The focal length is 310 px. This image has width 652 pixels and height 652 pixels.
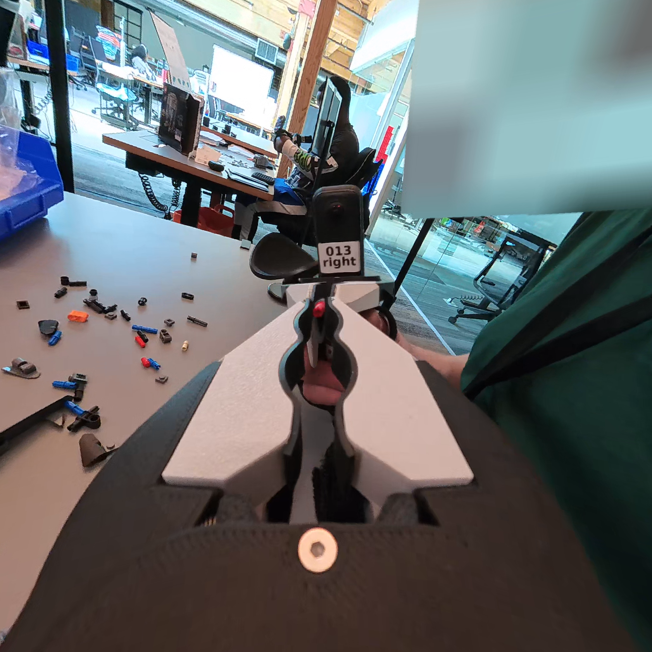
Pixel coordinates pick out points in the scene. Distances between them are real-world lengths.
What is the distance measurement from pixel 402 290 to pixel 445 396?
10.592ft

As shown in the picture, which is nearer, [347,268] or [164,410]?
[164,410]

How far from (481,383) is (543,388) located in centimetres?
4.8

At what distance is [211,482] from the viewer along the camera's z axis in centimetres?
6.2

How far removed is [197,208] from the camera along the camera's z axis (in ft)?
5.23

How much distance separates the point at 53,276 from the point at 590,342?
1.638 feet

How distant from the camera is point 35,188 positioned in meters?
0.41

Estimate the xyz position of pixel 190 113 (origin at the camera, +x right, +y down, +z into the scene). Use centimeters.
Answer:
(-65.2, -101.5, 151.1)

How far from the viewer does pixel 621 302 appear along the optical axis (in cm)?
19.4

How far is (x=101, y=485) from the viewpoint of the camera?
6.0 cm

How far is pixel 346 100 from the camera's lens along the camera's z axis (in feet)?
5.28

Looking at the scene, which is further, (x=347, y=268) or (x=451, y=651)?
(x=347, y=268)

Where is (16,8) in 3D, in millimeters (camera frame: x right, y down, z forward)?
(-1552, -1591, 1578)

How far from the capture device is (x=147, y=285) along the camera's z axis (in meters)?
0.40

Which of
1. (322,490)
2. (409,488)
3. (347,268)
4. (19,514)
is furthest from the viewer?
(347,268)

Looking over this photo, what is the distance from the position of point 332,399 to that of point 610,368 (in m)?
0.18

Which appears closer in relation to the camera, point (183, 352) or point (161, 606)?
point (161, 606)

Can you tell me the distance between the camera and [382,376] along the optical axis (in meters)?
0.09

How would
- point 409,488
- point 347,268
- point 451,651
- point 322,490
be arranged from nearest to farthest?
point 451,651, point 409,488, point 322,490, point 347,268

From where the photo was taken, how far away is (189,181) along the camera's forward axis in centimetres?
150.8

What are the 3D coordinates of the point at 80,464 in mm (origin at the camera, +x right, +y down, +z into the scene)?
(-164, 93, 203)

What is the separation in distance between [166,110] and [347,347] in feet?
6.79

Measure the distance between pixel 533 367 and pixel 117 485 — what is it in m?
0.24
